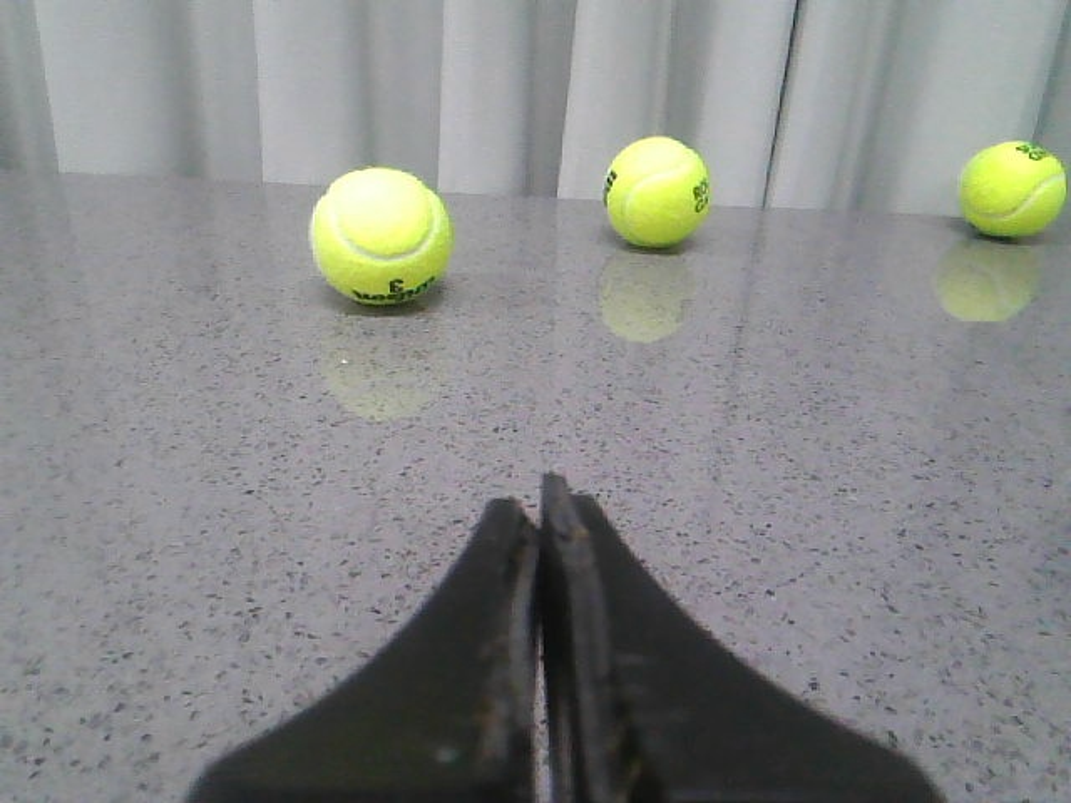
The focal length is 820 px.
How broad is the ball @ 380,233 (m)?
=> It's about 0.066 meters across.
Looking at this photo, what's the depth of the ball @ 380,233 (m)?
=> Close to 0.374 meters.
